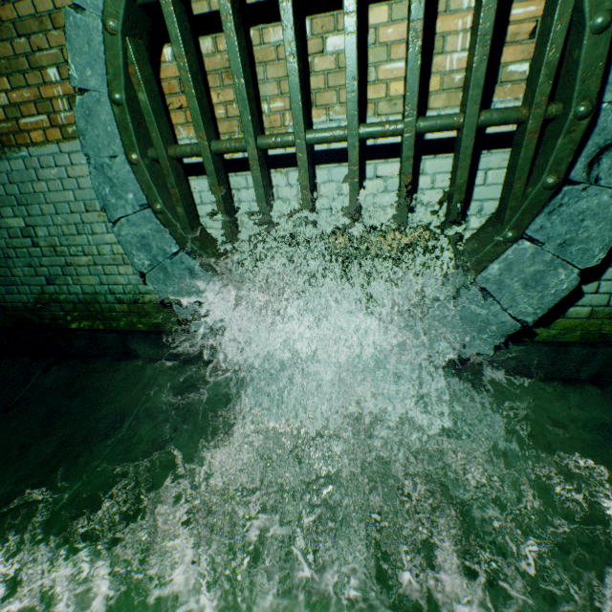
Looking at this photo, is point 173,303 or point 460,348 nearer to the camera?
point 460,348

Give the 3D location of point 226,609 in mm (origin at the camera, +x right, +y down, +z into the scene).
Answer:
(-378, 1438, 1449)

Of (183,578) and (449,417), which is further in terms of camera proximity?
(449,417)

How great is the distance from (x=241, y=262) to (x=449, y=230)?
1.47 metres

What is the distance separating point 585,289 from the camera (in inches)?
82.1

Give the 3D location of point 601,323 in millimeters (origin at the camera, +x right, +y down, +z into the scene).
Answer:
(2070, 124, 2141)

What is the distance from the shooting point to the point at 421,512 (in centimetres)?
168

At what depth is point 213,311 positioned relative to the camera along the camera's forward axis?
93.7 inches

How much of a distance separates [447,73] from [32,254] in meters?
3.72

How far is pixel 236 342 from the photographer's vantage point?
2436 mm

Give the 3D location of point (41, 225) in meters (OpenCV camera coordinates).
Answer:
(-2.40, -0.73, 2.77)

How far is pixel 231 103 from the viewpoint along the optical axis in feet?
6.91

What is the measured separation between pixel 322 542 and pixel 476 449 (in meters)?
1.10

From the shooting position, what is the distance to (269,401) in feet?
7.84

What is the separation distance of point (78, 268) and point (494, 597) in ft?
12.1

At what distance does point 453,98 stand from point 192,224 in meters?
1.89

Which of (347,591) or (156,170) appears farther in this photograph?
(156,170)

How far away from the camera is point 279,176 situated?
7.29ft

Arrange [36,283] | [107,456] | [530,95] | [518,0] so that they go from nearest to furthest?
1. [530,95]
2. [518,0]
3. [107,456]
4. [36,283]

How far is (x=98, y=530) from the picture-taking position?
1.72 metres

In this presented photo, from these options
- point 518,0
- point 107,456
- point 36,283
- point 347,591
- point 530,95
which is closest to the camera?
point 347,591

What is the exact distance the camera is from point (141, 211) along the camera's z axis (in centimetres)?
222

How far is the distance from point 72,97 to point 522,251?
10.9ft
